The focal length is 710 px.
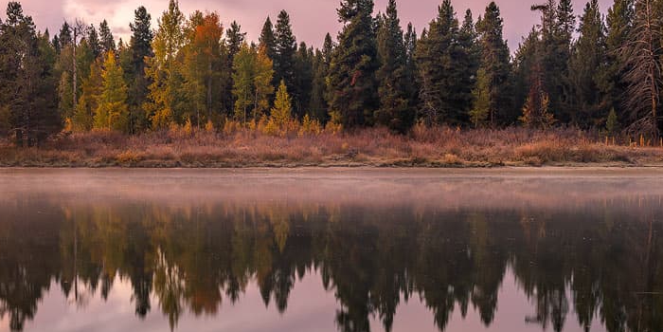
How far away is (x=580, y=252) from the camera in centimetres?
1525

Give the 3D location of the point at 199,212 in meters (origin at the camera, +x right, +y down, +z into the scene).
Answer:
(-3.96, 1.40, 20.98)

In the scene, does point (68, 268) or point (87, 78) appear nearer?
point (68, 268)

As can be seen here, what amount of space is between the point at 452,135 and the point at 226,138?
1666cm

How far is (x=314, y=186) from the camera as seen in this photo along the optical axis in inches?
1224

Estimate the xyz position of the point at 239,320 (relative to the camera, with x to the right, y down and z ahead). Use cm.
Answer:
(-128, 209, 974)

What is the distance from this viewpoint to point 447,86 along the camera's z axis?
2760 inches

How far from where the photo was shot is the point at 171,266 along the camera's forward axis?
1301 centimetres

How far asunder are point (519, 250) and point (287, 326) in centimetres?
737

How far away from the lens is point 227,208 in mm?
22380

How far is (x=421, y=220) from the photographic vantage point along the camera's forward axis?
65.5 ft

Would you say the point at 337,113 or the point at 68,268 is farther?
the point at 337,113

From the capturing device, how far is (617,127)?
72.5 metres

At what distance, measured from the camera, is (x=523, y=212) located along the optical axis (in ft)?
73.0

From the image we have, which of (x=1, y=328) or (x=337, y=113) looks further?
(x=337, y=113)

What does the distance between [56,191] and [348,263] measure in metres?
18.2

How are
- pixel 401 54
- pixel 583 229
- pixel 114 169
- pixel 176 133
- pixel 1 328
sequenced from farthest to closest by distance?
1. pixel 401 54
2. pixel 176 133
3. pixel 114 169
4. pixel 583 229
5. pixel 1 328

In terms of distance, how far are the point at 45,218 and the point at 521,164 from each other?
102 feet

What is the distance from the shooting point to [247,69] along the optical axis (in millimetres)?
74670

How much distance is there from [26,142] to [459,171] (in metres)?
27.6

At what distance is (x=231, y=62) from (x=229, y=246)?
64.6 metres

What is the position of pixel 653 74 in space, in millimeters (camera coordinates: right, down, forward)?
(26796, -7839, 63546)

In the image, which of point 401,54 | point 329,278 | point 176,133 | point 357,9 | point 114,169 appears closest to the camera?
point 329,278
